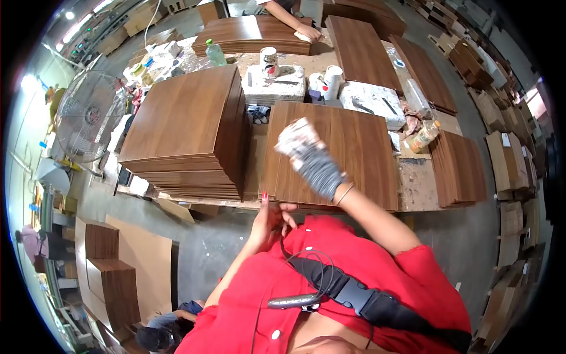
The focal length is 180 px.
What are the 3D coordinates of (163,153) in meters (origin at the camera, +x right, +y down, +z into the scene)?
(-0.270, -0.059, 0.344)

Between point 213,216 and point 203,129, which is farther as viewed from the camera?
point 213,216

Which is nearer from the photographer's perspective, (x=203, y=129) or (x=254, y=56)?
(x=203, y=129)

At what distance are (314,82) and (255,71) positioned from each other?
280mm

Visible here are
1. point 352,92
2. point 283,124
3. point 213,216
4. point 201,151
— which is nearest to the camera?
point 201,151

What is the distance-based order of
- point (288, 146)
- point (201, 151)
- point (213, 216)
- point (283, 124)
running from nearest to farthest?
point (201, 151), point (288, 146), point (283, 124), point (213, 216)

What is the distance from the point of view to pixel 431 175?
66.1 centimetres

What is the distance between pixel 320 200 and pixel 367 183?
137 mm

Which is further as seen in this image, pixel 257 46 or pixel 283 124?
pixel 257 46

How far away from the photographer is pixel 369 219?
344 millimetres

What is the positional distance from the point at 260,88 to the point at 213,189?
456 mm

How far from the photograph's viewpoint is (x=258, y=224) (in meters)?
0.385

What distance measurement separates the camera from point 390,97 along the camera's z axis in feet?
2.203

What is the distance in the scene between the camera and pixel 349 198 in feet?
1.203

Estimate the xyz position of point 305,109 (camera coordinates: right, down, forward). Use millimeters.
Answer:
(69, -216, 531)

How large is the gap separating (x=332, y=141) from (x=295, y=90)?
0.328 m

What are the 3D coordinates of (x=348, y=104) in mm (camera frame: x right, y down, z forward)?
(277, -316, 683)

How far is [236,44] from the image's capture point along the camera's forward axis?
2.864 feet

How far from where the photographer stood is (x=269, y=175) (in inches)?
18.07

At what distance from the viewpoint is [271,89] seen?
680mm

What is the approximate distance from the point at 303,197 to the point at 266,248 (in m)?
0.147

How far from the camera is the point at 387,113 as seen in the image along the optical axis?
64.2 centimetres

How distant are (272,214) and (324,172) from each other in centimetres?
15.5
